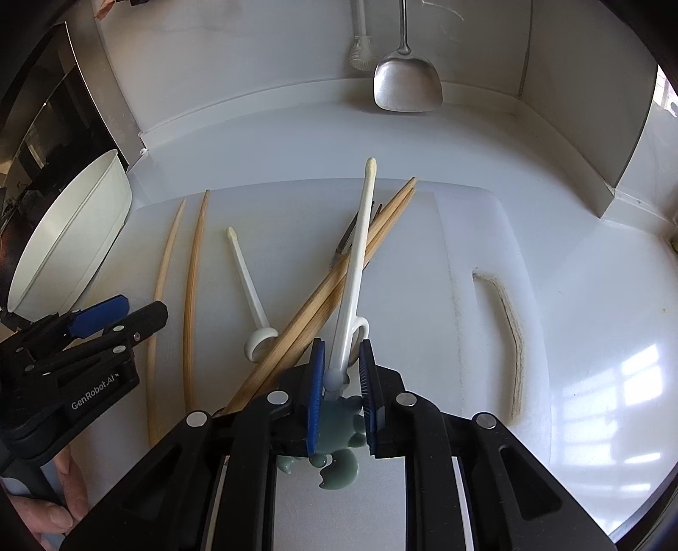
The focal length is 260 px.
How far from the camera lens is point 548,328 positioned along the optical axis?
5.30 inches

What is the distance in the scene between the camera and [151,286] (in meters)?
0.170

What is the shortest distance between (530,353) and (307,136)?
0.311 m

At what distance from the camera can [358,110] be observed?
311 millimetres

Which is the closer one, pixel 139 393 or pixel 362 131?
pixel 139 393

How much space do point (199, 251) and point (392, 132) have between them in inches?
9.71

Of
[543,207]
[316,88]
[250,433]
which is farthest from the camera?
[316,88]

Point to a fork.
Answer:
(345, 240)

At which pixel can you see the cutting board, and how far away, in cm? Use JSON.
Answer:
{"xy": [424, 276], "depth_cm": 15.1}

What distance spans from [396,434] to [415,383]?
2.30 inches

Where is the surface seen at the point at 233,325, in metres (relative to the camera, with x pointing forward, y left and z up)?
(0.146, 0.064, -0.022)

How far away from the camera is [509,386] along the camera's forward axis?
0.114m

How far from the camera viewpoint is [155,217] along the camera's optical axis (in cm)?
21.9

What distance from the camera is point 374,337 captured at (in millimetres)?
135

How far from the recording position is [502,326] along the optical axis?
0.433ft

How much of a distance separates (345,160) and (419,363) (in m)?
0.204

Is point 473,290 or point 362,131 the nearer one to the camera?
point 473,290

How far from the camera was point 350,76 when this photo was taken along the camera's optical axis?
313 millimetres

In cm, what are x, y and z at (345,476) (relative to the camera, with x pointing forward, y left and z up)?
(9.2, -0.2, -8.1)
